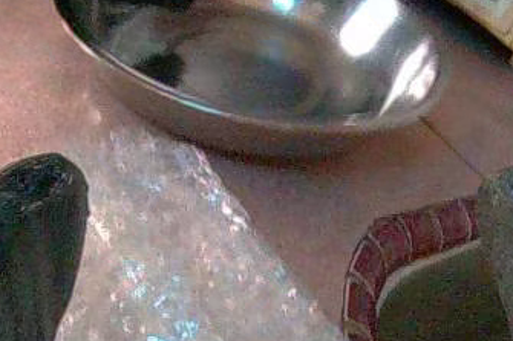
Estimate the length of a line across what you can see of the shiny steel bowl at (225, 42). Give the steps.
Actual size ≈ 15.3 cm
Edge pixels: (59, 1), (436, 95)
Size in the image = √((436 - 59)² + (95 - 1)²) = 389 px
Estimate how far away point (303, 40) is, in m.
0.314
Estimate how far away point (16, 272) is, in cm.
7.1
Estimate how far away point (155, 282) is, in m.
0.137
